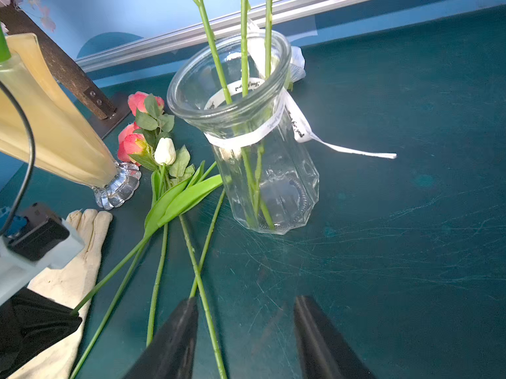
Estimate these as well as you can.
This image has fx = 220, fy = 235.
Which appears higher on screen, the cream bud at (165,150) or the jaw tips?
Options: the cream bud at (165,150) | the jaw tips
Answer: the cream bud at (165,150)
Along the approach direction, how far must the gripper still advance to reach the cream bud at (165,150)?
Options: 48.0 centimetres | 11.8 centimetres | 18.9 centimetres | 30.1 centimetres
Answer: 30.1 centimetres
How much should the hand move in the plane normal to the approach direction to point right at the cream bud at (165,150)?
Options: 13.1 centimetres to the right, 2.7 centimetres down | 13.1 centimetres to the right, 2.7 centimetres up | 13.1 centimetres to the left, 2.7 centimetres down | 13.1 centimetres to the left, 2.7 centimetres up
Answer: 13.1 centimetres to the left, 2.7 centimetres down
